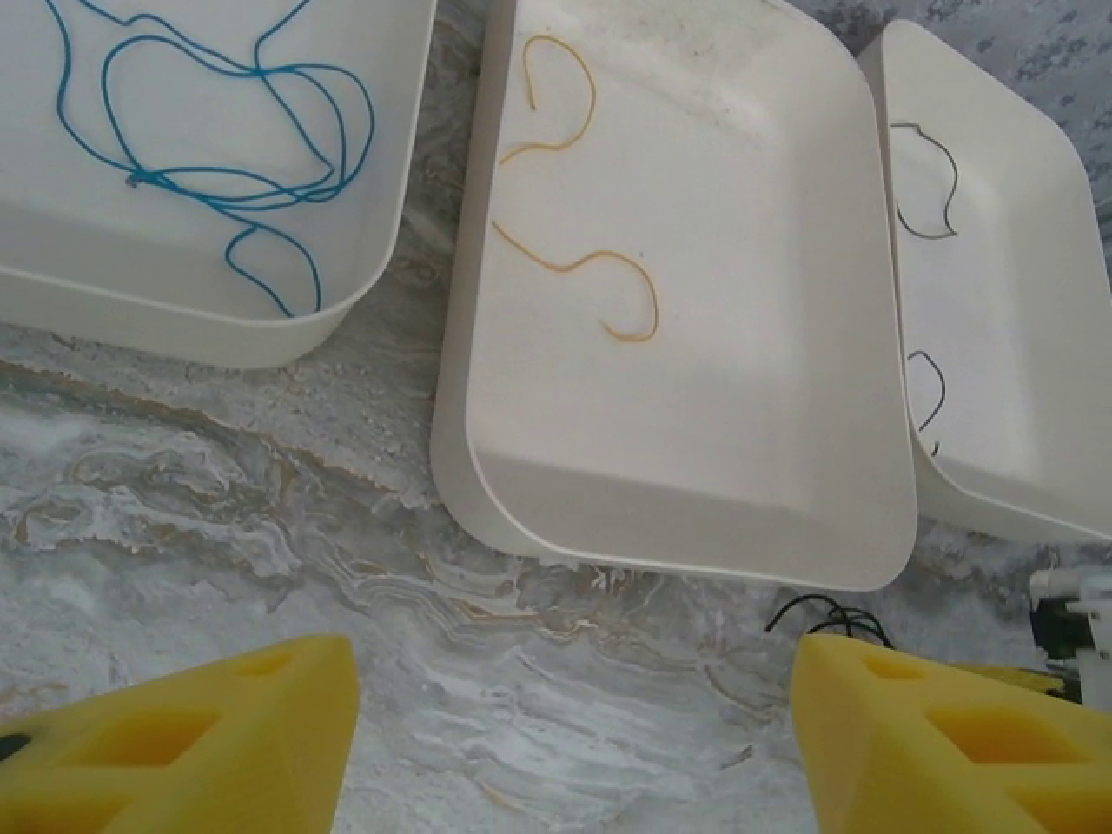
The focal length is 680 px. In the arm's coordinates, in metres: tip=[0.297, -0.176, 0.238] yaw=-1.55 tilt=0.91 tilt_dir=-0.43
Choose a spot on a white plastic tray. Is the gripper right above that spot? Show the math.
White plastic tray: at (110, 261)
Where the gripper would land: (313, 664)
Gap right in the picture ≈ -0.101 m
Gap up in the picture ≈ 0.155 m
Picture right, in the arm's axes = (cos(yaw), sin(yaw)) = (cos(-1.55), sin(-1.55)) = (0.021, -1.000)
Picture up, in the arm's axes = (-sin(yaw), cos(yaw)) = (1.000, 0.021)
Move = gap right * picture right + gap up * picture up = -0.101 * (0.021, -1.000) + 0.155 * (1.000, 0.021) = (0.153, 0.104) m
Goal = tip + move = (0.297, -0.176) + (0.153, 0.104) = (0.450, -0.072) m
Distance to move = sqrt(0.153^2 + 0.104^2) = 0.185 m
Lined up (within 0.02 m)? 0.185 >= 0.02, so no
